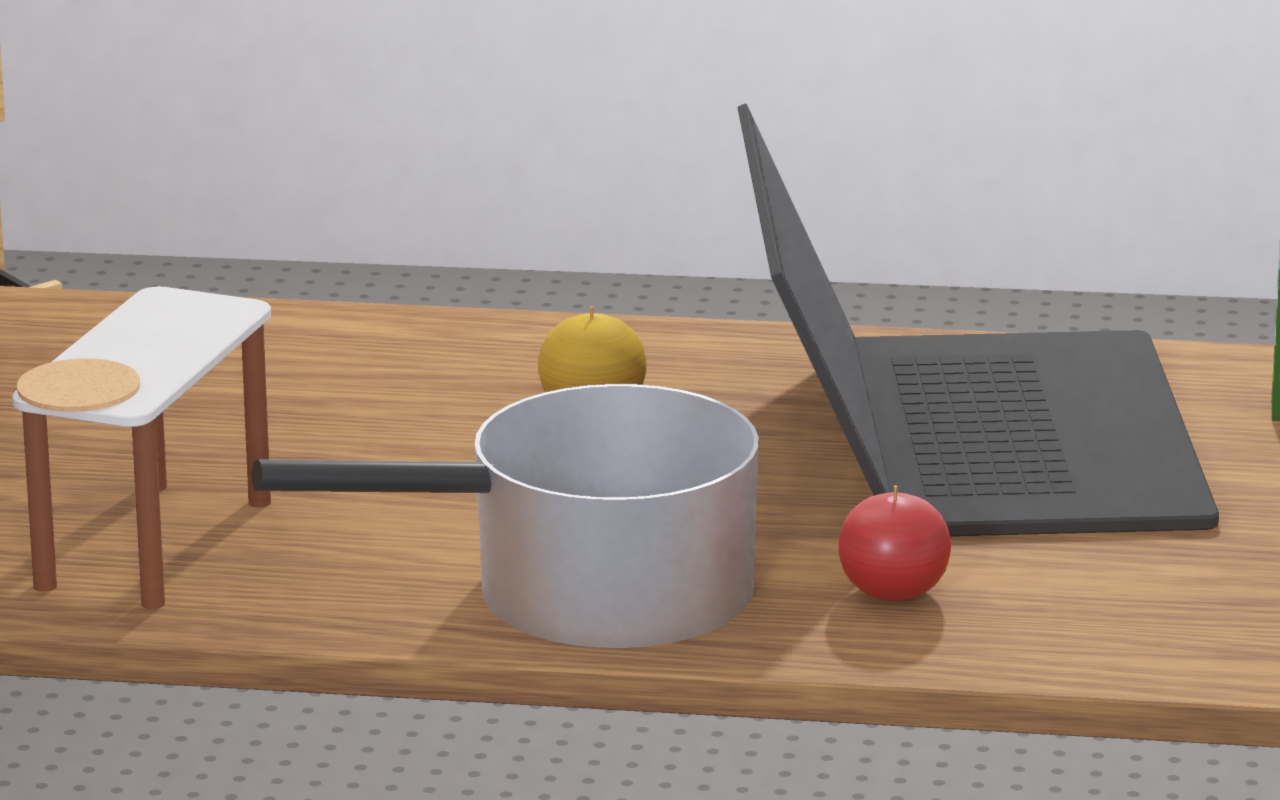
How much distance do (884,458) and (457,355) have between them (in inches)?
15.89

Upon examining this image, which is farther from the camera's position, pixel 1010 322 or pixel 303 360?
pixel 1010 322

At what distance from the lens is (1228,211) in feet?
19.817

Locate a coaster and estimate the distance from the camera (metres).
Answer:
(78,385), 3.235 metres

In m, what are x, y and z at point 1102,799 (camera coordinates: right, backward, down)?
(0.483, -4.817, 0.417)

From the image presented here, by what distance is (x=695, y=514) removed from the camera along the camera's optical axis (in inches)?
125.22

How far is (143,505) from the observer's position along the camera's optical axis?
3235 mm

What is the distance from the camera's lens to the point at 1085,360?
11.942ft

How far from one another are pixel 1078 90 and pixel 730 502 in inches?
113.44

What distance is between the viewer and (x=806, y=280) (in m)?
3.454

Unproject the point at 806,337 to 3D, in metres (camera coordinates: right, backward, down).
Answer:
(0.119, -3.300, -0.045)

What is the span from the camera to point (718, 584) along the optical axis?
3219 mm

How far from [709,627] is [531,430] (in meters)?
0.212

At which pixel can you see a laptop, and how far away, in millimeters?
[991, 407], 3553 millimeters

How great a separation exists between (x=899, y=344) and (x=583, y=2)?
2422mm

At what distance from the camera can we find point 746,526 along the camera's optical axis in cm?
323.4

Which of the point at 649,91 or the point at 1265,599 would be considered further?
the point at 649,91

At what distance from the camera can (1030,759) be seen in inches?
192.89
